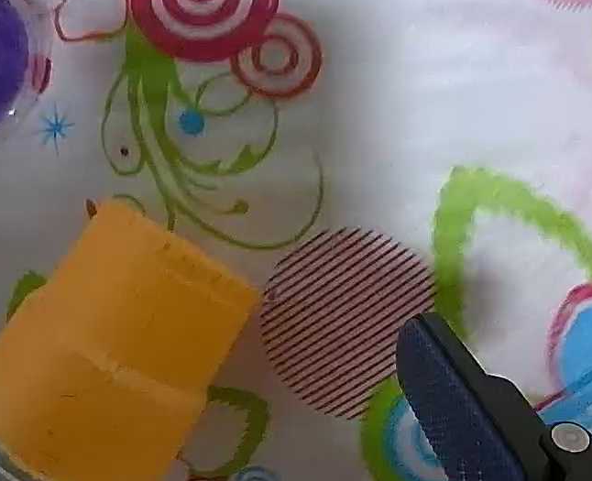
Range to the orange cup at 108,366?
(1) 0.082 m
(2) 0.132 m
2

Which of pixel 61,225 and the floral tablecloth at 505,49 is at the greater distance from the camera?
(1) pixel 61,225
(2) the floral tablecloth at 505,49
1

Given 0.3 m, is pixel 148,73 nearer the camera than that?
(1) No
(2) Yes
2

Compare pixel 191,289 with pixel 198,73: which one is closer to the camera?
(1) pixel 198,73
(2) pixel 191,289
2

